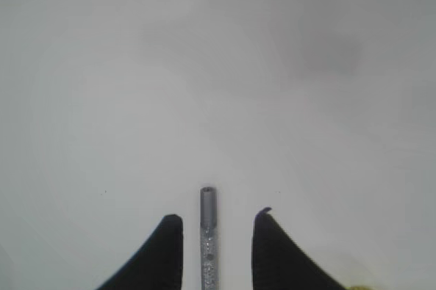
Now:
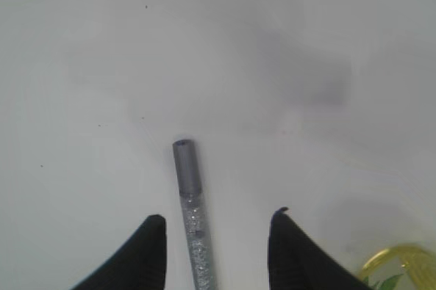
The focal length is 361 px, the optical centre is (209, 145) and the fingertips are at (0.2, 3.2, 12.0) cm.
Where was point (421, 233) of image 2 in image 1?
[372, 278]
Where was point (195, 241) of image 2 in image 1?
[206, 262]
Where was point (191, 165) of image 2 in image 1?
[211, 206]
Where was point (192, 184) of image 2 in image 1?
[210, 220]
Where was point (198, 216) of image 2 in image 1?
[211, 244]
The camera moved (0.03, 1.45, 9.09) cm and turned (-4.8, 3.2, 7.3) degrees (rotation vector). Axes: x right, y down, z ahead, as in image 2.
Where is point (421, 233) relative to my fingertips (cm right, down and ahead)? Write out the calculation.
Match in image 1: (372, 278)
Lens distortion: small
Without the rotation = (372, 278) rotated by (4.8, -3.2, -7.3) degrees = (358, 223)
Shift in x = 358 - 421 = -63 px
Pixels from centre = 358 - 209 = 149 px
Depth = (focal length · move right - pixels from centre · move ahead) / shift = (361 · 0.03 - 149 · 9.09) / (-63) = (10.83 - 1354.41) / (-63) = -1343.58 / (-63) = 21.3 cm
Right of the camera = (x - centre x) · depth / focal length = (421 - 209) · 21.3 / 361 = 12.5 cm
Down from the camera = (y - centre y) · depth / focal length = (233 - 145) · 21.3 / 361 = 5.2 cm
Offset = (right, down, depth) - fingertips = (12.5, 5.2, 21.3) - (0.2, 3.2, 12.0) = (12.3, 2.0, 9.3) cm
Between the fingers? no
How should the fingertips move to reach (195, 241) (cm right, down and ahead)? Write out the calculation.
Match in image 1: (206, 262)
Lens distortion: small
Without the rotation = (206, 262) rotated by (4.8, -3.2, -7.3) degrees = (199, 230)
Shift in y = 230 - 241 = -11 px
Pixels from centre = 230 - 145 = 85 px
Depth = (focal length · move down - pixels from centre · move ahead) / shift = (361 · 1.45 - 85 · 9.09) / (-11) = (523.45 - 772.65) / (-11) = -249.2 / (-11) = 22.7 cm
Right of the camera = (x - centre x) · depth / focal length = (195 - 209) · 22.7 / 361 = -0.9 cm
Down from the camera = (y - centre y) · depth / focal length = (241 - 145) · 22.7 / 361 = 6.0 cm
Offset = (right, down, depth) - fingertips = (-0.9, 6.0, 22.7) - (0.2, 3.2, 12.0) = (-1.1, 2.8, 10.7) cm
Between the fingers? no
